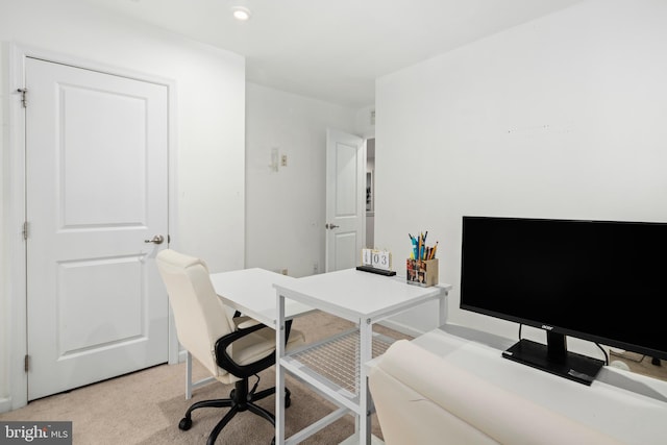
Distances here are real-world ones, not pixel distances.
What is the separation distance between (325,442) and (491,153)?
2269mm

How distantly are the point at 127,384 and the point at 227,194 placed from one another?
62.2 inches

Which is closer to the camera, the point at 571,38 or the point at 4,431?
the point at 4,431

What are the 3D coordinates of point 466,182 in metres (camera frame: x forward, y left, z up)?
(2.78, -1.09, 0.32)

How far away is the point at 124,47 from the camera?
7.84ft

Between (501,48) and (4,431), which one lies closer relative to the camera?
(4,431)

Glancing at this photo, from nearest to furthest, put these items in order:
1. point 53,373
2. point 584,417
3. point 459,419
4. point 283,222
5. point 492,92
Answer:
1. point 459,419
2. point 584,417
3. point 53,373
4. point 492,92
5. point 283,222

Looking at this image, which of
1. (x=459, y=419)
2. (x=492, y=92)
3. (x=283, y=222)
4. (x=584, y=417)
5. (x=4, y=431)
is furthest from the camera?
(x=283, y=222)

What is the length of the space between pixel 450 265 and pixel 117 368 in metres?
2.66

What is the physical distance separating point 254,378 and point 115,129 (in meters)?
2.02

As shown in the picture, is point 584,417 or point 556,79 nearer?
point 584,417

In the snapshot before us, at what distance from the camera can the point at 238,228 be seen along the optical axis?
10.0 ft

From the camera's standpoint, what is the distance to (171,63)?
261 cm

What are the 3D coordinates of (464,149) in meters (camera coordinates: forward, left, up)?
(2.79, -1.07, 0.60)

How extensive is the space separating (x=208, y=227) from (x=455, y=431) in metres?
2.67

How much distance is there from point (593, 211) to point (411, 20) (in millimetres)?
1755

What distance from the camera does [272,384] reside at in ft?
7.73

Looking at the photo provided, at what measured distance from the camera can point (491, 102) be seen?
103 inches

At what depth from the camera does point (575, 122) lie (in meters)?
2.20

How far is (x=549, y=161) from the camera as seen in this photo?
232cm

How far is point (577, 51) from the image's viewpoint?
7.17 feet

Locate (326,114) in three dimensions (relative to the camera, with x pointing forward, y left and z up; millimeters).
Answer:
(4449, 89, 1419)

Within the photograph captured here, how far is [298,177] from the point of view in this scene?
4211mm
